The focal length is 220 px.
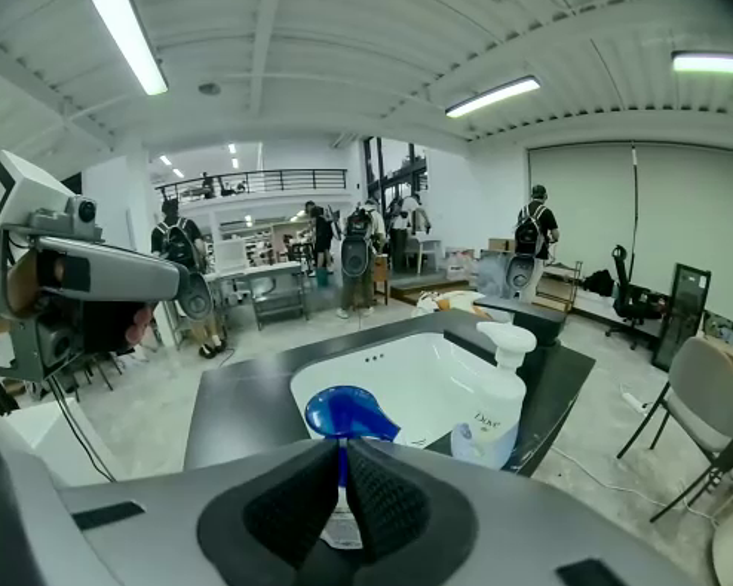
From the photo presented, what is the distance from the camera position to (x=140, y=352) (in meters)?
1.760

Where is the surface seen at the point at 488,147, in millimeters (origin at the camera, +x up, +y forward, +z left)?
(2796, 3783, -2337)

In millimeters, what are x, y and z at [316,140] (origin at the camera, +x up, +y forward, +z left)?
(3318, 4394, 981)

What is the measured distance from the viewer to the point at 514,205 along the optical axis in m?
3.717

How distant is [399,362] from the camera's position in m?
0.574

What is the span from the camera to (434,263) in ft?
16.140

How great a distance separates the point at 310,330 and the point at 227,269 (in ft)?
4.530

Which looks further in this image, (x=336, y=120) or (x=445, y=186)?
(x=445, y=186)

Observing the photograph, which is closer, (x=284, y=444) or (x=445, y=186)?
(x=284, y=444)

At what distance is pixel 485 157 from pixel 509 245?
1736 millimetres

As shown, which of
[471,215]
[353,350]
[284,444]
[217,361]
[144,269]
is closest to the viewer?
[144,269]

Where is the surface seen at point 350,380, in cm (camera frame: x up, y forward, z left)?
(-20.6, 50.0, 3.5)

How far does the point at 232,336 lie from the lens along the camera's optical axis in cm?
247.9

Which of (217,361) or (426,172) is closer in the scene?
(217,361)

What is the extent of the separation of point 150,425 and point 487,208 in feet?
18.407

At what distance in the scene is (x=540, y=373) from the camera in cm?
19.9

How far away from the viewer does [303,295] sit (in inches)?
119.52

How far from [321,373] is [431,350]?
31.1 cm

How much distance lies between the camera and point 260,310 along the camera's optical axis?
280.5 cm

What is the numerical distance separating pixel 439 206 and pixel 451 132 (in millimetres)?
1528

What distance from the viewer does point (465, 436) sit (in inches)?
8.11

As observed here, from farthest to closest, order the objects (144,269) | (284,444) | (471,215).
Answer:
1. (471,215)
2. (284,444)
3. (144,269)

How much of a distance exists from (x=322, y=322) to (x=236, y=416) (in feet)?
8.697
